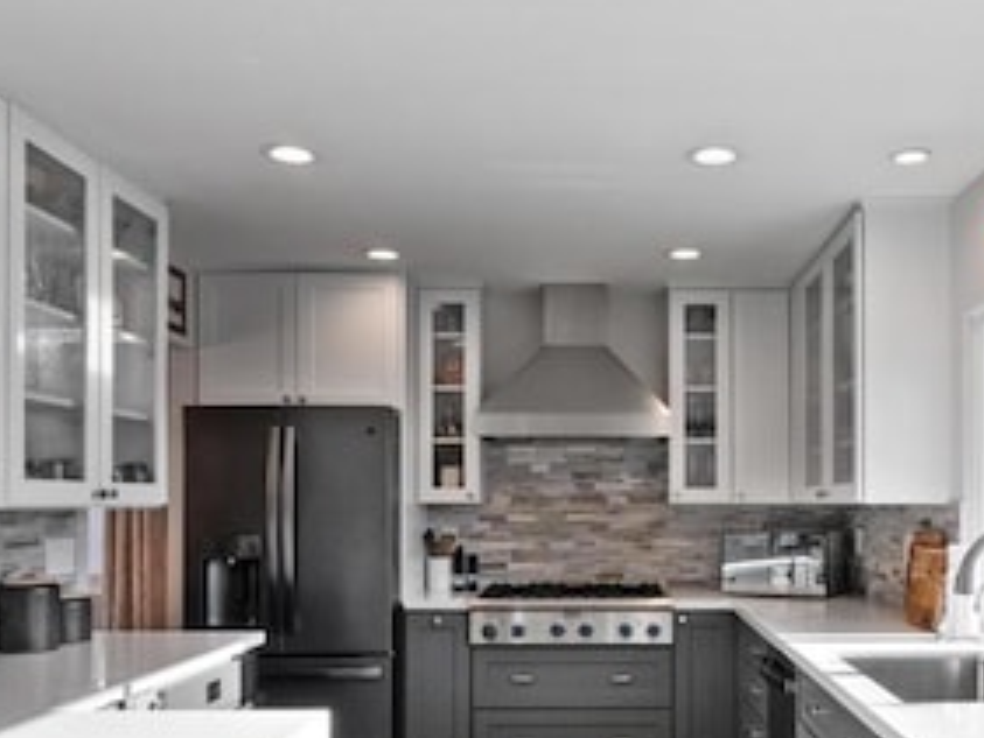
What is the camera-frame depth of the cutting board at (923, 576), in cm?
366.7
